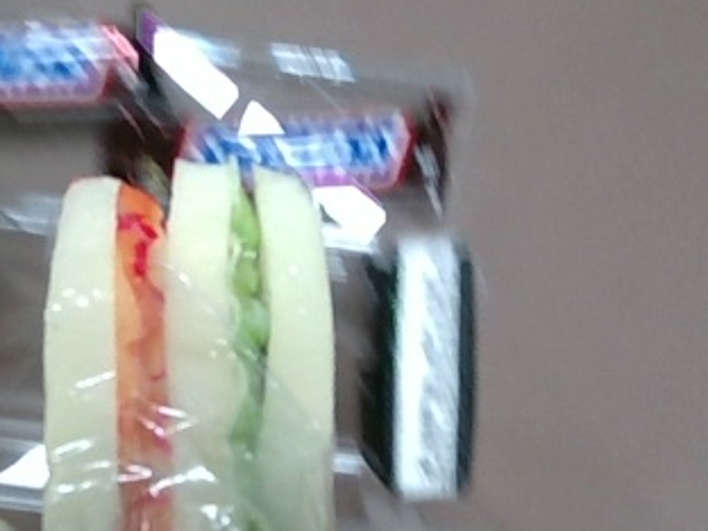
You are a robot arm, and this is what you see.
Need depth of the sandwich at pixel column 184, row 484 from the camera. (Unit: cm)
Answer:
It's 11.2 cm away.
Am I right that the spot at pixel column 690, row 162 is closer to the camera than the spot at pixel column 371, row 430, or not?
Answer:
no
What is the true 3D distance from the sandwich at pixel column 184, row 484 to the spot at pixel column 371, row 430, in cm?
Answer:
~16.8 cm
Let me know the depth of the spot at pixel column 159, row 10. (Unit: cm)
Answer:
Depth: 39.1 cm.
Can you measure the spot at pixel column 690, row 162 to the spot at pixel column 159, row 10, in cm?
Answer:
Roughly 25.5 cm in a straight line.
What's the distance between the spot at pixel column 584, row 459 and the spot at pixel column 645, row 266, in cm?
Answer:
About 9.5 cm, straight-line.
